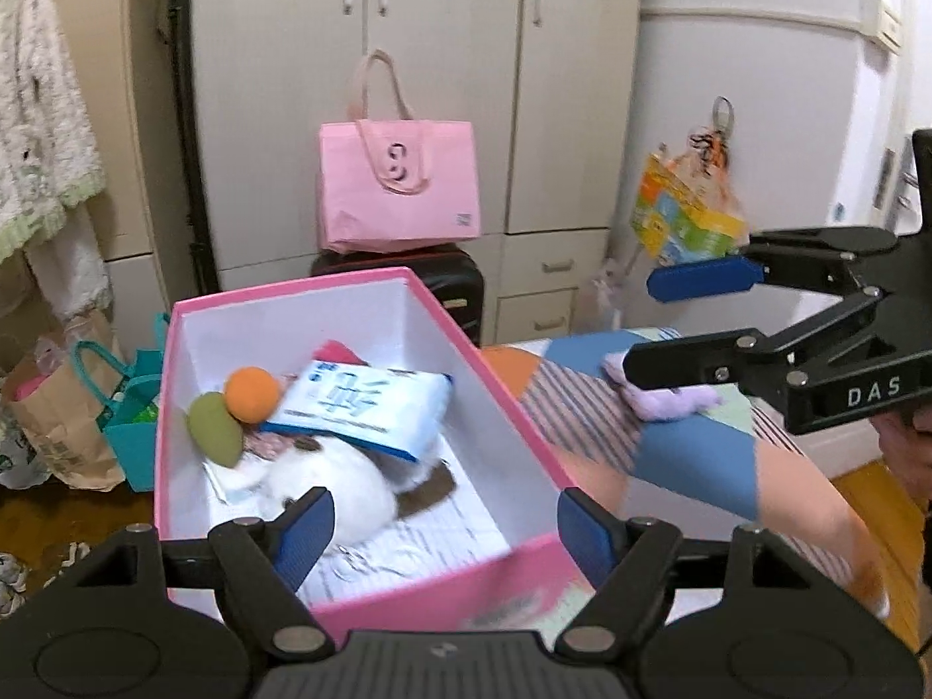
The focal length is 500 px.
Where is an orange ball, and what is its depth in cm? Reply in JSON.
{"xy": [251, 393], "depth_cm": 32.5}
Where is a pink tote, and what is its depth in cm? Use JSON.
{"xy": [399, 178], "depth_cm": 91.8}
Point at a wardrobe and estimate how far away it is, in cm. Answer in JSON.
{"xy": [449, 72], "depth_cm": 91.3}
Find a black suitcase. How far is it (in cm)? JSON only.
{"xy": [455, 277], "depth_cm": 98.0}
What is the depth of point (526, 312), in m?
1.39
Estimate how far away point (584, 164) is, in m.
1.16
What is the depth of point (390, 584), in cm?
29.5
